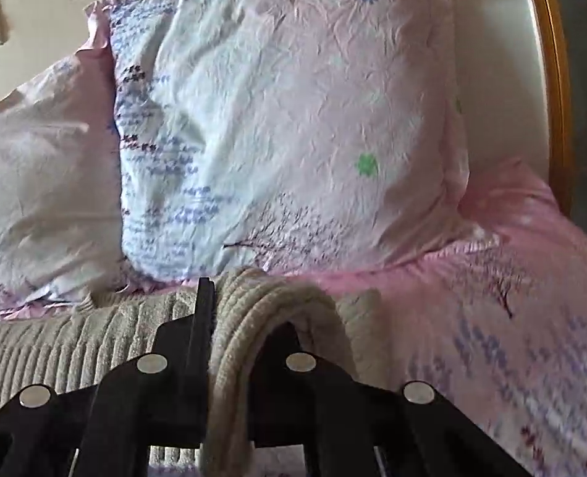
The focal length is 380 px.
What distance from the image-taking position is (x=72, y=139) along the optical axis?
413 millimetres

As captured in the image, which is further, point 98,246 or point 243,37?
point 98,246

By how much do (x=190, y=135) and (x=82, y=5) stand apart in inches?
11.56

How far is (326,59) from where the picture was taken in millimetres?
375

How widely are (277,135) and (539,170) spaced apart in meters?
0.500

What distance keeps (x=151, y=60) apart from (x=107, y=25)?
109mm

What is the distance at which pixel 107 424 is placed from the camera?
0.189 feet

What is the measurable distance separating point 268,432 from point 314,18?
415mm

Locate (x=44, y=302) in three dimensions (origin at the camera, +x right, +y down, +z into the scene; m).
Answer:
(-0.364, 0.107, 0.477)

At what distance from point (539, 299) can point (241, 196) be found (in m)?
0.336

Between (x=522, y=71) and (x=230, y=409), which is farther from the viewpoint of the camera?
(x=522, y=71)

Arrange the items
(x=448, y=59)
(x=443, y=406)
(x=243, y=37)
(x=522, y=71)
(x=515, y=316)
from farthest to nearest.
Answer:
(x=522, y=71), (x=448, y=59), (x=243, y=37), (x=515, y=316), (x=443, y=406)

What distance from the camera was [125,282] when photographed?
480 mm

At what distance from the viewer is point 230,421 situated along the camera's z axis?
7.4 centimetres

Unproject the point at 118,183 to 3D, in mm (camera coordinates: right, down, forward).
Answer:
(-227, -69, 455)

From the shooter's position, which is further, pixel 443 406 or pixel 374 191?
pixel 374 191

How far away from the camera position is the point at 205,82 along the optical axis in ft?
1.298

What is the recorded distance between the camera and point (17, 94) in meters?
0.399

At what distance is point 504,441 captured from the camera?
21.0 centimetres

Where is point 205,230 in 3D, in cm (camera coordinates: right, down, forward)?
(-9.9, -0.8, 42.1)

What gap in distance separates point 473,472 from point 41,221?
515mm

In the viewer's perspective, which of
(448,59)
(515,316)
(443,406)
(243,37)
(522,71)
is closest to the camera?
(443,406)

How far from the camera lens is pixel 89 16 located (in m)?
0.413
